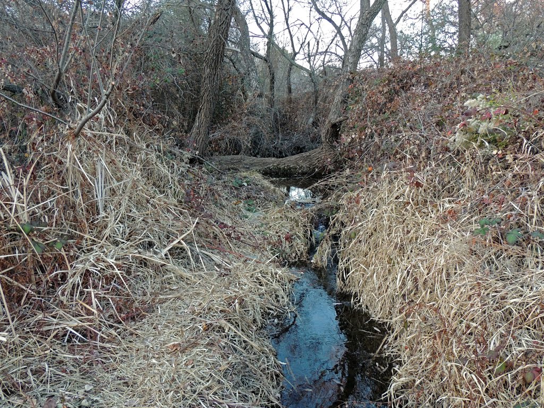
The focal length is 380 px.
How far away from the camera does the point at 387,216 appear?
3.77 m

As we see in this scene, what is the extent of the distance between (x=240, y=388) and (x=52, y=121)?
3166mm

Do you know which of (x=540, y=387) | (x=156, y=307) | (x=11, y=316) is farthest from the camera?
(x=156, y=307)

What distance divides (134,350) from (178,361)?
323 mm

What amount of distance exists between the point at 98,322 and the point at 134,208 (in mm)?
1271

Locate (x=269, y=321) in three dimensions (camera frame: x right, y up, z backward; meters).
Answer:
(-0.03, -1.09, -3.57)

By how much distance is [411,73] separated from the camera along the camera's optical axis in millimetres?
6402

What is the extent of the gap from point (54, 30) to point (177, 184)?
1.89 m

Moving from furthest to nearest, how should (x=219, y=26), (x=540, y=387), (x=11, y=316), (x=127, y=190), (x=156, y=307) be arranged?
(x=219, y=26)
(x=127, y=190)
(x=156, y=307)
(x=11, y=316)
(x=540, y=387)

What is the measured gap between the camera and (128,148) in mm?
4129

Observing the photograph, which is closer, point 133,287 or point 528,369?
point 528,369

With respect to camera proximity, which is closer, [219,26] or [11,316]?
[11,316]

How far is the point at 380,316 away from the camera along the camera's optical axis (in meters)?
3.54

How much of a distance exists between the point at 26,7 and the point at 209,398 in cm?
565

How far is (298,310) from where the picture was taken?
12.6 ft

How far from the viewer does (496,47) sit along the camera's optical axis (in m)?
7.52

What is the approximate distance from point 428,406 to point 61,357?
2390mm

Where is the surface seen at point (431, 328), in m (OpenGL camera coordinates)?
(1.12, -0.88, -2.71)

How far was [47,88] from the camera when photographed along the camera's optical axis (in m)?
4.00

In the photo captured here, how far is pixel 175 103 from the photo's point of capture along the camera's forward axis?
7230mm

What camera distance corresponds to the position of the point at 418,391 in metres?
2.54

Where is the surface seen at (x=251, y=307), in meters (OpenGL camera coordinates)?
(-0.19, -0.92, -3.43)

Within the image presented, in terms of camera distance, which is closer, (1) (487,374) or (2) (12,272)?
(1) (487,374)
